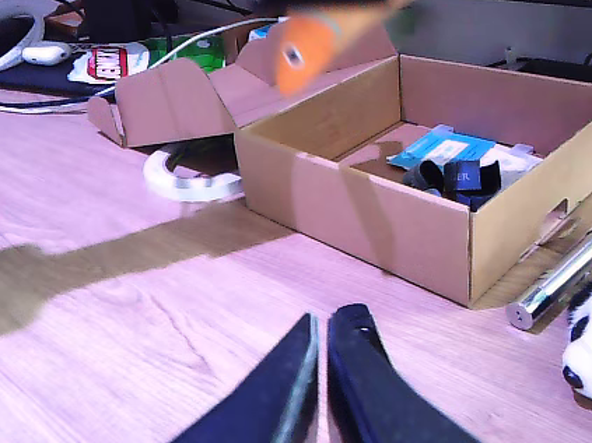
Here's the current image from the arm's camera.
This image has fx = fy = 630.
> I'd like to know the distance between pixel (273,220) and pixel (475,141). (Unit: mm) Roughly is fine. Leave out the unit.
198
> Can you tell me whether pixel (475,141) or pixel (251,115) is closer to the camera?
pixel (475,141)
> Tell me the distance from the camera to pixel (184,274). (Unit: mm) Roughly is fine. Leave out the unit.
443
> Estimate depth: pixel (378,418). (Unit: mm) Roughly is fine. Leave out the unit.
89
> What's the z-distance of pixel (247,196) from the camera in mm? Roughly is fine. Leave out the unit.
500
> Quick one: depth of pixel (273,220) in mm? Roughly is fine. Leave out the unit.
488
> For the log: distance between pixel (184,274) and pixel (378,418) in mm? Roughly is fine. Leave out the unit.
365
